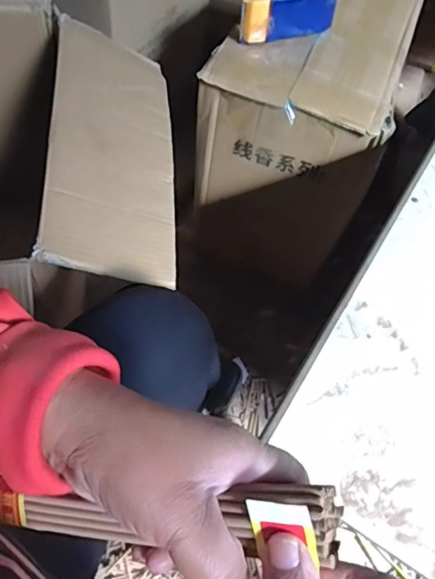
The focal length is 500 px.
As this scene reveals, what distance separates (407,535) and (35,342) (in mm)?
328

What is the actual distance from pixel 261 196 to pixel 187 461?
800 millimetres

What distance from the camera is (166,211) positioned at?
1.990 ft

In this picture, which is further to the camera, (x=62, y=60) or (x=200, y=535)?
(x=62, y=60)

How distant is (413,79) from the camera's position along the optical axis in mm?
1330

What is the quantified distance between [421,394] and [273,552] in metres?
0.301

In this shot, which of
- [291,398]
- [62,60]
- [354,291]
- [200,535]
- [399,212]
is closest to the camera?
[200,535]

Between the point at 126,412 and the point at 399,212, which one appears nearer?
the point at 126,412

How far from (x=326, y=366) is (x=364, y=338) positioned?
0.163ft

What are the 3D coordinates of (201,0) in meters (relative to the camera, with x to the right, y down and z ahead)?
(-0.031, -0.545, 0.941)

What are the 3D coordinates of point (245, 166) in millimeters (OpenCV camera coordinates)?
(43, -195, 792)

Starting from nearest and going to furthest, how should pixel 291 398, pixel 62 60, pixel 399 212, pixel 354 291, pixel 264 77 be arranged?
pixel 291 398 < pixel 354 291 < pixel 399 212 < pixel 62 60 < pixel 264 77

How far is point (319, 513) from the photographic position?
7.71 inches

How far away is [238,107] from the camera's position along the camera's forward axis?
71.7 centimetres

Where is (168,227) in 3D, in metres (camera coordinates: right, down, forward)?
(-0.059, -0.075, 0.600)

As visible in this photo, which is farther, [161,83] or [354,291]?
[161,83]

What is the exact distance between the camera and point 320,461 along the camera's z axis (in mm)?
412

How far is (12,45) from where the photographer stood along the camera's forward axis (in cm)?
72.3

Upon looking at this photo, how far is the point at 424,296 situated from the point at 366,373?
112mm

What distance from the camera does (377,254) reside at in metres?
0.519

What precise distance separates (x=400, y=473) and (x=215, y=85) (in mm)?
540

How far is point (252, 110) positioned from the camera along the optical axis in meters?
0.712

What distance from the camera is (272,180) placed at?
0.794 m
